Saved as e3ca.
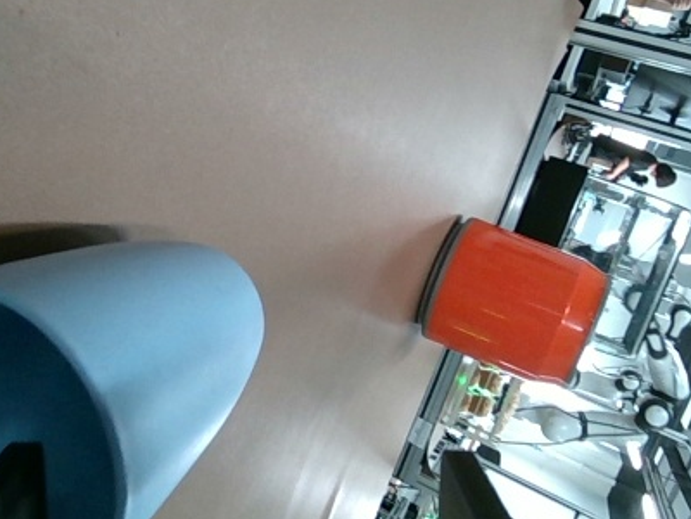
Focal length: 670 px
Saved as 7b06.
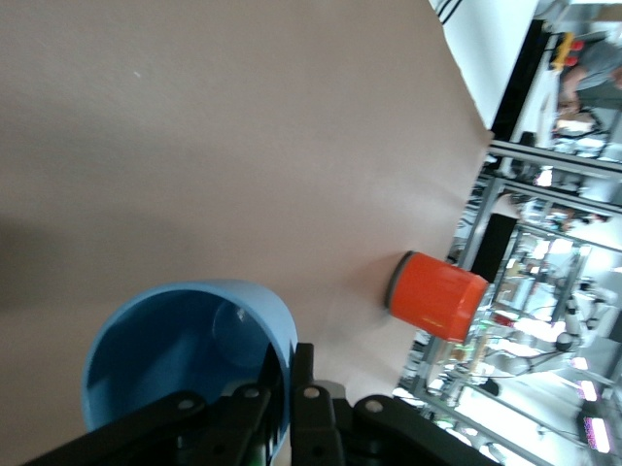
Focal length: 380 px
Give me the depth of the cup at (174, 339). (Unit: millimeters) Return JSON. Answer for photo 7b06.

{"estimate_mm": 193}

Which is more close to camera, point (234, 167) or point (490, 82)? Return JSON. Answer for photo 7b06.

{"estimate": "point (234, 167)"}

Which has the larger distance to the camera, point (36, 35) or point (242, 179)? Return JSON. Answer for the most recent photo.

{"estimate": "point (242, 179)"}

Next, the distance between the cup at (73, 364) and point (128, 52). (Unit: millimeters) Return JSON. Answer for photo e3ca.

{"estimate_mm": 107}

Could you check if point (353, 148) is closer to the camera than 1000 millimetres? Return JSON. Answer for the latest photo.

{"estimate": true}

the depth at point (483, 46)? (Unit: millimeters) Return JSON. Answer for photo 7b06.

{"estimate_mm": 903}

